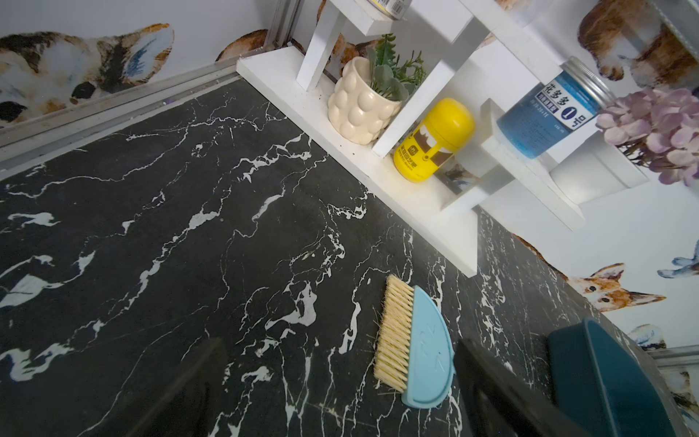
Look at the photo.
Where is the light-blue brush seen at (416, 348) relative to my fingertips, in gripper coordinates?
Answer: right: 8.2 cm, then down: 15.6 cm, then forward: 11.5 cm
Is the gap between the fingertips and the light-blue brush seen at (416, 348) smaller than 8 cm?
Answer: no
